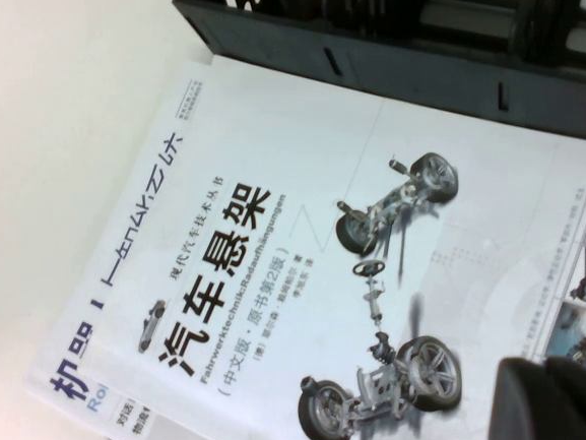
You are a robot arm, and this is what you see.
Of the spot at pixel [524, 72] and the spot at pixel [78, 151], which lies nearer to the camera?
the spot at pixel [524, 72]
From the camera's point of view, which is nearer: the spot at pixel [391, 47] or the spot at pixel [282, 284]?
the spot at pixel [391, 47]
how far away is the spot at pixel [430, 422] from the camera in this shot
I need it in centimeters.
26.4 cm
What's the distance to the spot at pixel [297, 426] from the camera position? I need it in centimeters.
28.2 cm
